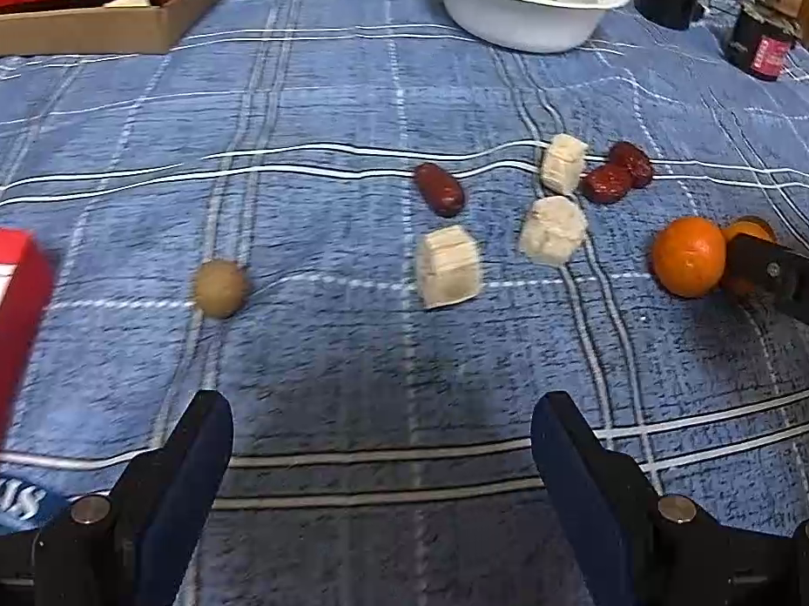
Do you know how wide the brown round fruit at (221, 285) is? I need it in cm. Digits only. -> 2.2
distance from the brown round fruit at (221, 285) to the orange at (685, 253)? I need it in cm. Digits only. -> 18.5
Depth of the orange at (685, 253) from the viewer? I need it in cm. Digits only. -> 19.5
